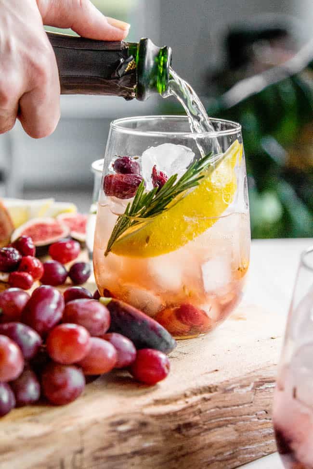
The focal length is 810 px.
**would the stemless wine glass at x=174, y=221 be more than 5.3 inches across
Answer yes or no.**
No

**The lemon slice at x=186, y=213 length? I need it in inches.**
3.1

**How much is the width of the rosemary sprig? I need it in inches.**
0.8

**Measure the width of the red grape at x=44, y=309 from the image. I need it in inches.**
0.9

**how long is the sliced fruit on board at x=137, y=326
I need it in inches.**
1.7

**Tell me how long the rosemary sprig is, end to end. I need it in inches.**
3.0

